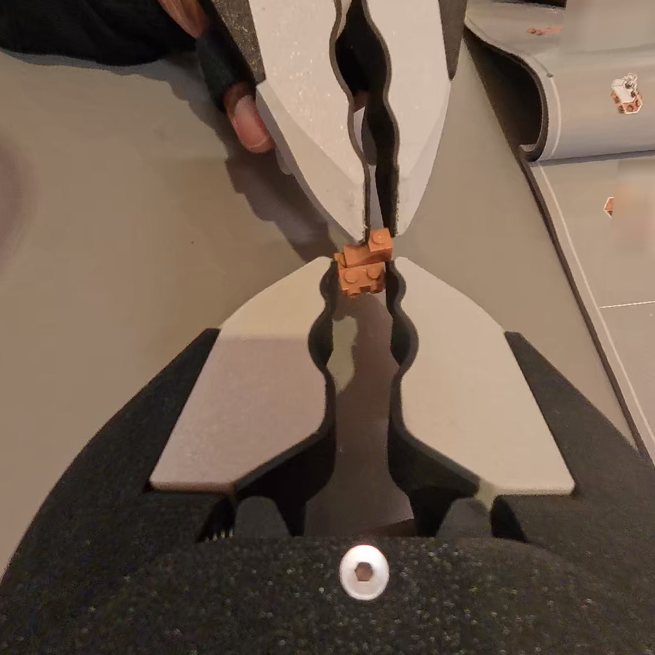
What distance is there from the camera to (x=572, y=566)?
51 mm

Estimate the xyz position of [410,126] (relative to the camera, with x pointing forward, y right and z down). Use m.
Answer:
(0.125, 0.027, -0.066)

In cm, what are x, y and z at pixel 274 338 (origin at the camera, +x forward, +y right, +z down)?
(9.4, -1.1, 0.2)

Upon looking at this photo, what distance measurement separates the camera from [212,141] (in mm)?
225

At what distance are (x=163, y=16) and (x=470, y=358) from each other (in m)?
0.236

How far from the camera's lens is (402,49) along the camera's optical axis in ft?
0.403

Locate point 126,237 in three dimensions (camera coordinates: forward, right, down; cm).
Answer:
(20.3, -9.5, -4.5)

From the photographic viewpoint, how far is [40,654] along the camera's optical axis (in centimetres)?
5.3

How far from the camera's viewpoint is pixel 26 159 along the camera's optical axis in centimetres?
22.2

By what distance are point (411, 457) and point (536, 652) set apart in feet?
0.100

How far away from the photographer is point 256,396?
81mm

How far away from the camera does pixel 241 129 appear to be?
5.54 inches

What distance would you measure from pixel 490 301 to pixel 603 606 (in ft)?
0.504

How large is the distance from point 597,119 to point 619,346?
0.377 feet

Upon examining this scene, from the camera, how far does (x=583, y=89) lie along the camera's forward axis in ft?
0.602

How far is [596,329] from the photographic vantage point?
0.177 meters
